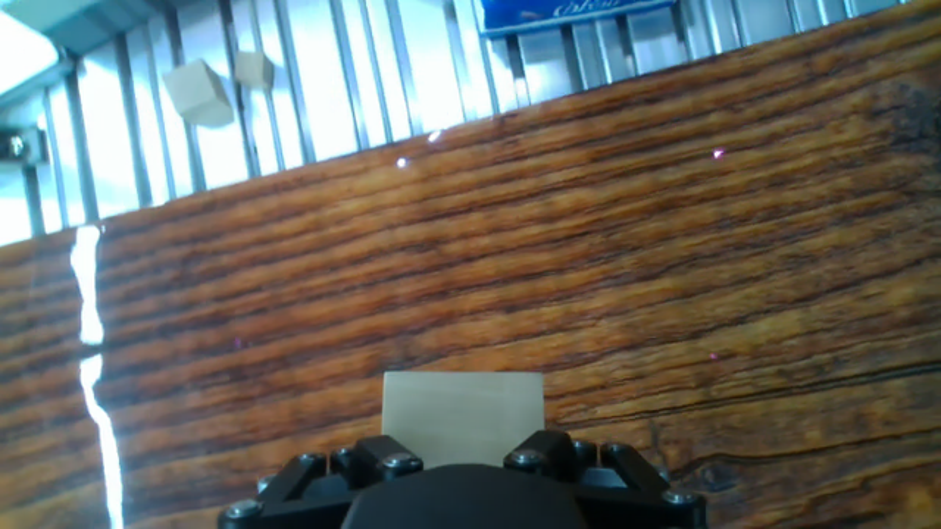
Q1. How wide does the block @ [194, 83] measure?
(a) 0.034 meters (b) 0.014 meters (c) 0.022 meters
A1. a

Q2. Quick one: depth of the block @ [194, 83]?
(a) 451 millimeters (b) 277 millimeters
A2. a

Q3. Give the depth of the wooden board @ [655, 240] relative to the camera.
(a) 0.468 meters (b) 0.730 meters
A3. a

